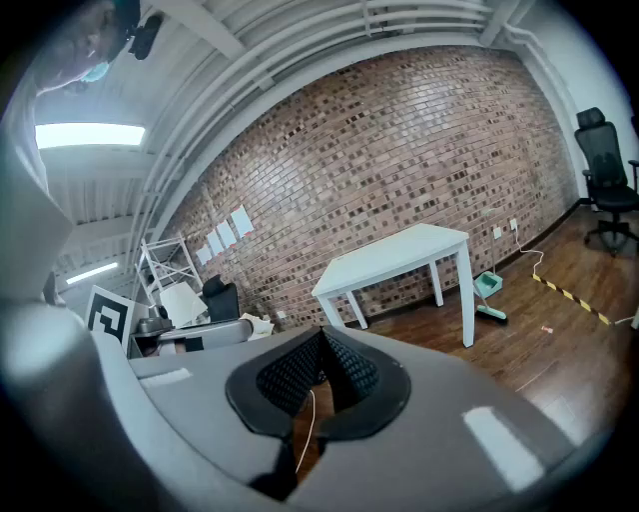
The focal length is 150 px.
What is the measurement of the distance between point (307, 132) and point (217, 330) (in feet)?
4.854

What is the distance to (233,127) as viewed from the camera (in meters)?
1.227

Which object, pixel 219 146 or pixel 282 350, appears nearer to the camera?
pixel 282 350

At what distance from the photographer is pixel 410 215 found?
106.5cm

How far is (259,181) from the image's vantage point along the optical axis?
1.311m

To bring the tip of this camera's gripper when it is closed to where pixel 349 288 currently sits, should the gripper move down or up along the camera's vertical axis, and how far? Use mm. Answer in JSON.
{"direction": "down", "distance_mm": 126}

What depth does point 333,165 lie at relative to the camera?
1.121 meters

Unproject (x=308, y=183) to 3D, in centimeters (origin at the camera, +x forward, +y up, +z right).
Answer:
(120.7, 58.2, -12.0)

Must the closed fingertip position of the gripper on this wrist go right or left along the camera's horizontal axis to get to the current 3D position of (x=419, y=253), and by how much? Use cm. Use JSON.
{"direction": "right", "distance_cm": 44.0}

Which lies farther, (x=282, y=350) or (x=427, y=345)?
(x=427, y=345)

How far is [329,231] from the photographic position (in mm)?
1258

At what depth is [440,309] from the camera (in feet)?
3.461

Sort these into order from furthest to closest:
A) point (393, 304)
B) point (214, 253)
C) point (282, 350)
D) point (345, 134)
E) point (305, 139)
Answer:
1. point (214, 253)
2. point (393, 304)
3. point (305, 139)
4. point (345, 134)
5. point (282, 350)

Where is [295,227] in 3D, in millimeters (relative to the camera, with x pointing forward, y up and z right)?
(1328, 223, -244)

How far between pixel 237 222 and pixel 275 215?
1.619 feet

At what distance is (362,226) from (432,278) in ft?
2.346

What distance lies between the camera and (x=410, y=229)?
1.020 metres

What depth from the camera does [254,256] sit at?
1.520 metres

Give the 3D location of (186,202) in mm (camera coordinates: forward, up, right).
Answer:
(1659, 710, -1935)

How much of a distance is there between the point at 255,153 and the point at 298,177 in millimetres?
556

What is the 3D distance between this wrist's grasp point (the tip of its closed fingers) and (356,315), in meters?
1.351

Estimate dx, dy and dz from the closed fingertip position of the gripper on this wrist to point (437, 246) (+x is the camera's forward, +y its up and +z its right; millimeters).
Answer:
(461, 79, 513)

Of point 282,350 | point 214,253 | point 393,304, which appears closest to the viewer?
point 282,350

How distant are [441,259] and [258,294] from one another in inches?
73.88

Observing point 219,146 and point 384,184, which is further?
point 219,146

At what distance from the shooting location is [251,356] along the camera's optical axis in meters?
0.061

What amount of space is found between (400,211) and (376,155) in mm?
477
